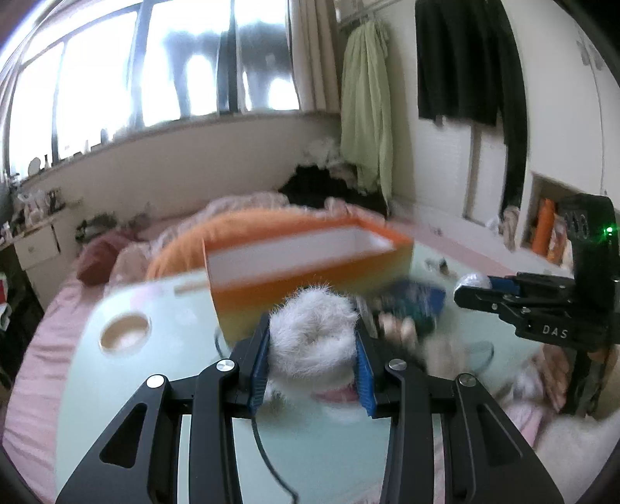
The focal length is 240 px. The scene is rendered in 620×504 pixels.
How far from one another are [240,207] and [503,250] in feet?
3.792

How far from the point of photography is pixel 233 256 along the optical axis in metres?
0.299

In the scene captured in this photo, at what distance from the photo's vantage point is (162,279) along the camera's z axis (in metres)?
0.331

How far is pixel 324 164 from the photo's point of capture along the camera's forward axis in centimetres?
147.6

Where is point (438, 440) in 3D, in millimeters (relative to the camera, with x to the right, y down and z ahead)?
(94, 131, 117)

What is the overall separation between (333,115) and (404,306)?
1607mm

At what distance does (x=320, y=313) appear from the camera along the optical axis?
0.110m

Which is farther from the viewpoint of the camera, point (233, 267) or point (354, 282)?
point (233, 267)

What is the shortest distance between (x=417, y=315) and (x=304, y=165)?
4.453 ft

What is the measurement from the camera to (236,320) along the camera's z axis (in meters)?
0.196

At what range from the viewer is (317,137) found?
148.8 centimetres

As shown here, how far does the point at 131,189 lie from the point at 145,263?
38.04 inches

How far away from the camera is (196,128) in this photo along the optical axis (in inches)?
45.86

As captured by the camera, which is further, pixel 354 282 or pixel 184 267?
pixel 184 267

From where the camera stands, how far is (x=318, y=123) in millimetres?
1446

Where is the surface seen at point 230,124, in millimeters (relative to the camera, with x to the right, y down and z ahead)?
(-485, -839, 1239)

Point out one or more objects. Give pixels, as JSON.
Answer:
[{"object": "white fluffy ring", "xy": [310, 337]}]

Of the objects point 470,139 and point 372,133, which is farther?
point 372,133
